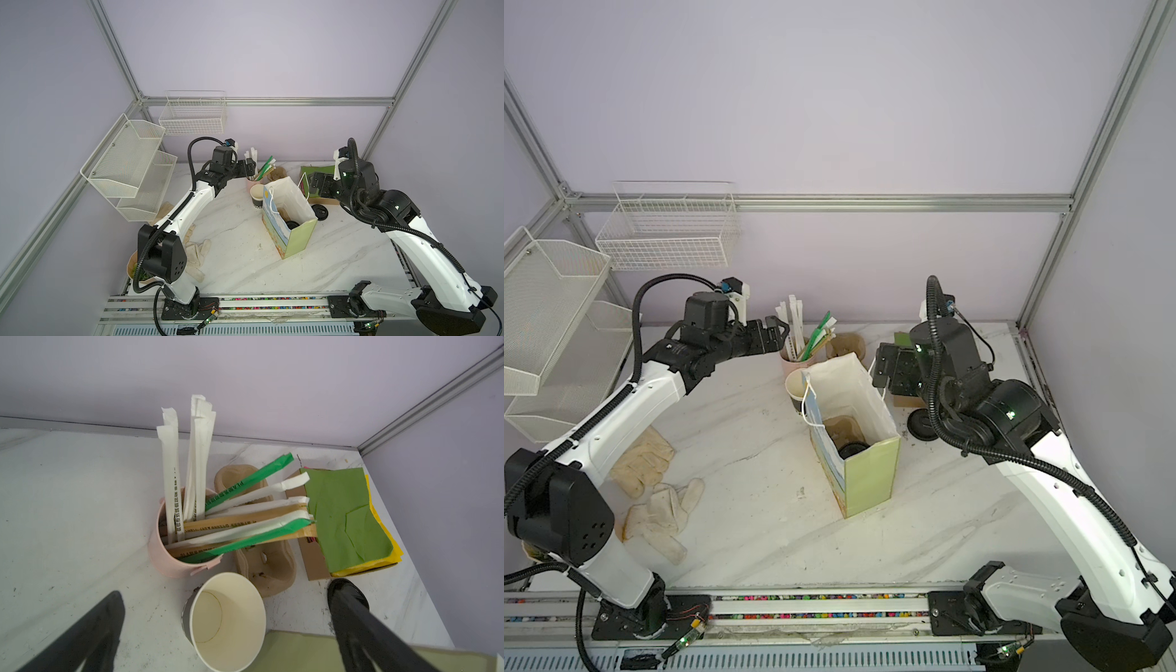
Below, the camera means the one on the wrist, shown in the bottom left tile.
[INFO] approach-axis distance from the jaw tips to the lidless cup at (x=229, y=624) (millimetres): 119
